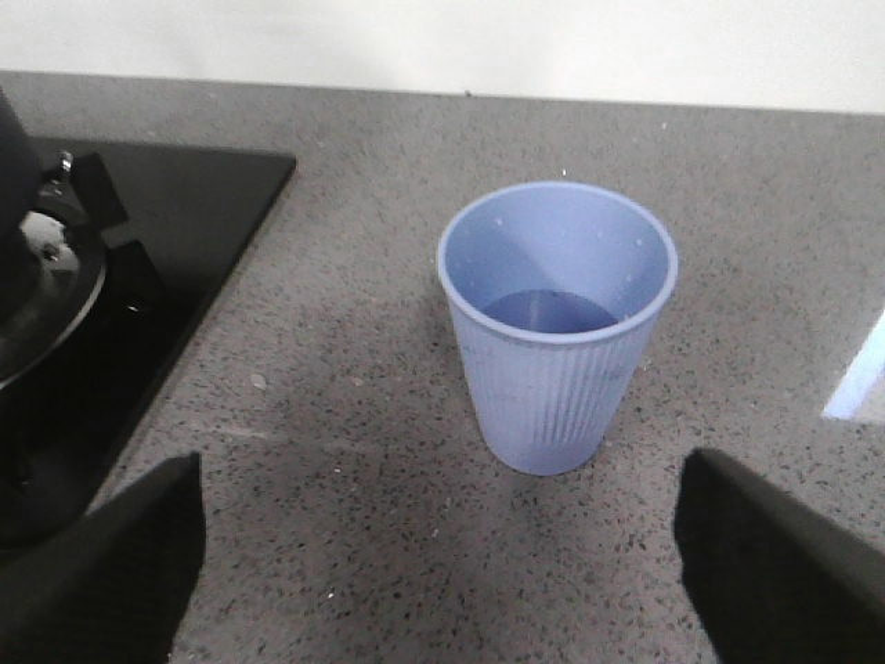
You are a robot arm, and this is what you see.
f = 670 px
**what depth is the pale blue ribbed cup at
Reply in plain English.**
The camera is separated from the pale blue ribbed cup by 274 mm.

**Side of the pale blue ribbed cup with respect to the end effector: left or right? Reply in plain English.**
With the gripper as reference, the pale blue ribbed cup sits to the right.

